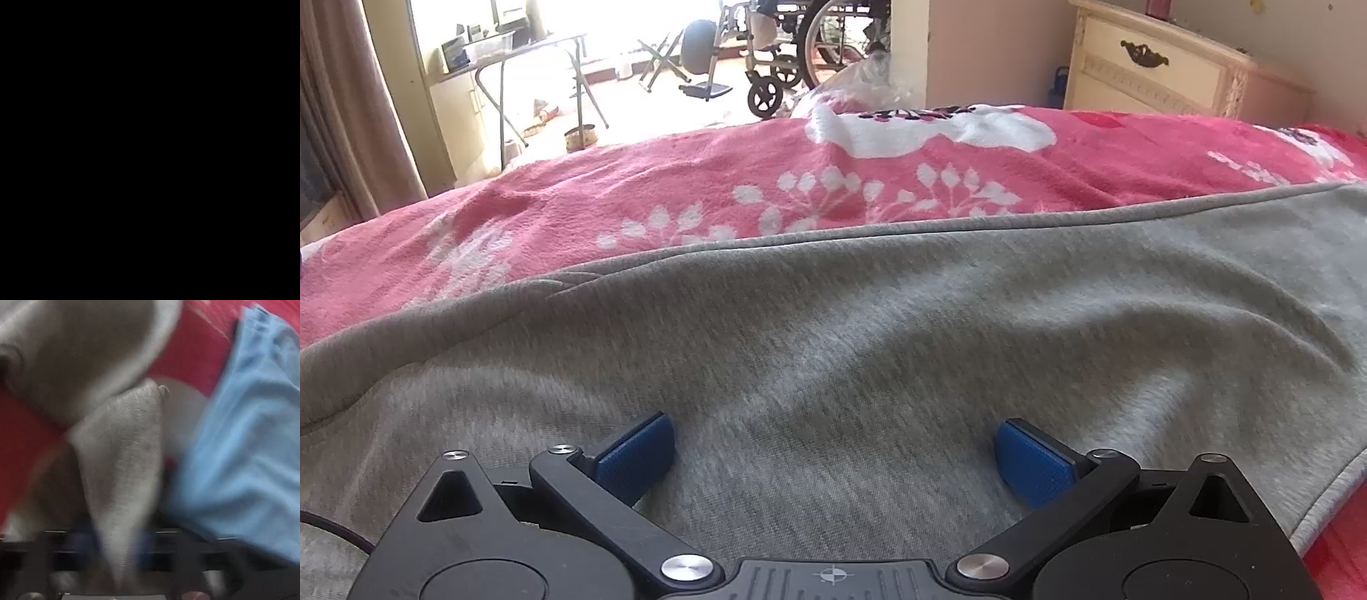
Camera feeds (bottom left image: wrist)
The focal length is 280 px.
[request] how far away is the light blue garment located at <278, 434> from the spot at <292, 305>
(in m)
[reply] It comes to 0.333 metres.
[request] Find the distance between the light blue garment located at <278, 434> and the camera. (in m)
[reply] The light blue garment located at <278, 434> sits about 0.224 metres away.
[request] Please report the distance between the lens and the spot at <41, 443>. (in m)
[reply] I'd say 0.170 metres.
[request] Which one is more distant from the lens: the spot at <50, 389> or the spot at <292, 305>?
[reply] I think the spot at <292, 305>.
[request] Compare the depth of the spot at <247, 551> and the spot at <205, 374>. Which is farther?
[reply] That would be the spot at <205, 374>.
